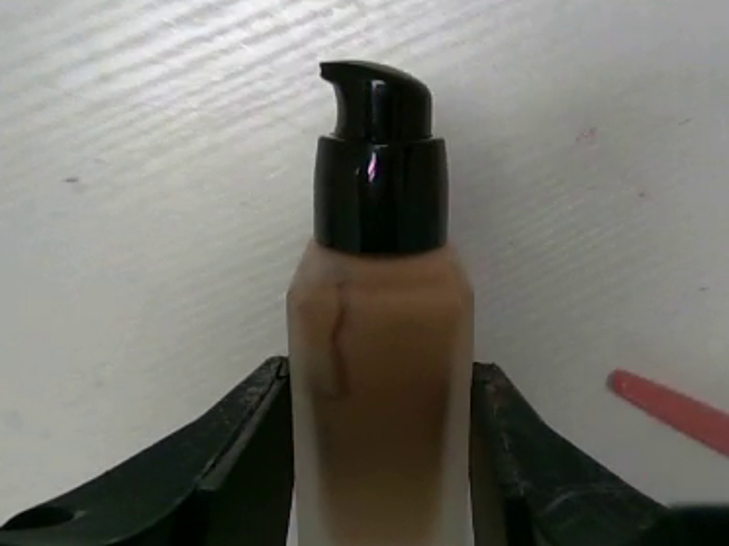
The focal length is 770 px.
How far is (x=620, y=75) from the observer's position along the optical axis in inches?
7.38

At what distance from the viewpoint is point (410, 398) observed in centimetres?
12.7

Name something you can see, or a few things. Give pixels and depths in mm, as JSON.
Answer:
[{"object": "beige foundation bottle", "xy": [381, 382], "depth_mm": 126}]

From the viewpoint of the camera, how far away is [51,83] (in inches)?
7.45

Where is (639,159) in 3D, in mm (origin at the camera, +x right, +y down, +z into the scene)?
(70, -29, 192)

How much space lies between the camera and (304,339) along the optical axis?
0.411ft

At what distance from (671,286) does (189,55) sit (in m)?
0.135

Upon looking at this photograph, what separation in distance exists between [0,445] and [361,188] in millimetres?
144

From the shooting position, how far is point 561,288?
0.653ft

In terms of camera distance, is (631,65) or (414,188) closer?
(414,188)

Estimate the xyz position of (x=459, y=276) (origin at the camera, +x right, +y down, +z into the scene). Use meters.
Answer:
(0.016, 0.001, 0.126)

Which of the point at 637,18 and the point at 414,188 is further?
the point at 637,18

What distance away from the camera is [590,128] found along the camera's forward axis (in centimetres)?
19.0

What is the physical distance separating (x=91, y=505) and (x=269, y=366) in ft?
0.207

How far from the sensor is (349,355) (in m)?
0.125

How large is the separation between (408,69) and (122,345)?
0.102m

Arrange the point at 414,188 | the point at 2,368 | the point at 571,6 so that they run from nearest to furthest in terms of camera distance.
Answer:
the point at 414,188, the point at 571,6, the point at 2,368

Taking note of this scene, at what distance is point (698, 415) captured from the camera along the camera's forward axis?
0.203 metres
